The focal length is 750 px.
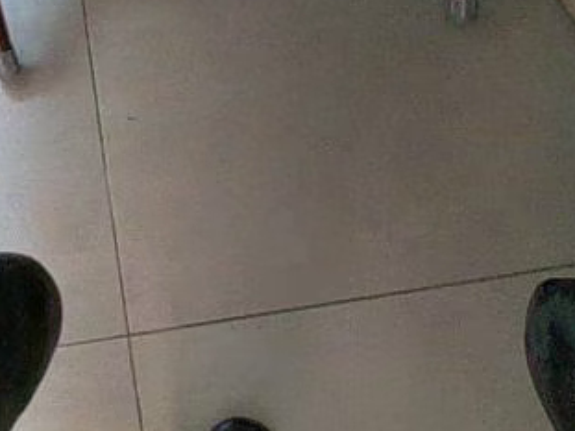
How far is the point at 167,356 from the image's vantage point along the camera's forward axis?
63.2cm

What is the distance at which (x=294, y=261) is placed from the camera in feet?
2.103

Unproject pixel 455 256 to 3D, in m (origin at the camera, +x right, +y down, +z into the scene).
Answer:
(0.142, 0.035, 0.647)

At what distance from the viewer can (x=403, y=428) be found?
622 millimetres

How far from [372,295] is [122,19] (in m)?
0.325

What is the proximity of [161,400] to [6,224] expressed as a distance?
0.203 meters

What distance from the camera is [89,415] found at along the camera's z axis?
62.4 centimetres

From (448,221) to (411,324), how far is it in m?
0.095

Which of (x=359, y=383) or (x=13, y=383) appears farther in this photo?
(x=359, y=383)

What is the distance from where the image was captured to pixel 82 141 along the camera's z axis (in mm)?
644

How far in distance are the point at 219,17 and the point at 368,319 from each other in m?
0.291

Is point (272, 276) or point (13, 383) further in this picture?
point (272, 276)

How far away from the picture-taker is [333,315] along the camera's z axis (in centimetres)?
63.6

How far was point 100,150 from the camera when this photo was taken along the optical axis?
64.3cm

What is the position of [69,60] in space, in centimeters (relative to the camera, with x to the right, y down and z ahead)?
(-19.4, -13.8, 65.5)

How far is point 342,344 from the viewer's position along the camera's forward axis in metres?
0.632

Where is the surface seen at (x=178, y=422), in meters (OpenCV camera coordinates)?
(-0.092, 0.175, 0.623)

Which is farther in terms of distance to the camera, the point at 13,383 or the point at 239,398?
the point at 239,398

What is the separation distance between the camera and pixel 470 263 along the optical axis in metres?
0.646

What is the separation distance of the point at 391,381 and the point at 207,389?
15.3 cm

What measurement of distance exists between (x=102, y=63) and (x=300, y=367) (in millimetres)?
315
